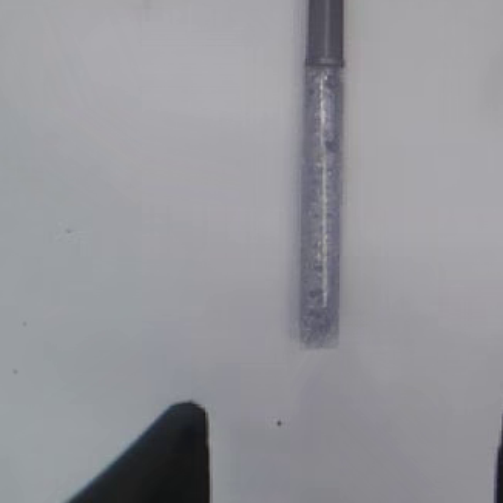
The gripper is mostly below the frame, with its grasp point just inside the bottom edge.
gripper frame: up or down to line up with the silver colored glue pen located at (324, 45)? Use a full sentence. In the gripper's own frame, the vertical direction toward the silver colored glue pen located at (324, 45) is up.
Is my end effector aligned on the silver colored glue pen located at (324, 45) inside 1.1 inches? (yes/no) No
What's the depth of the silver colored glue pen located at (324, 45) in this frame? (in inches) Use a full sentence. The camera is separated from the silver colored glue pen located at (324, 45) by 10 inches.
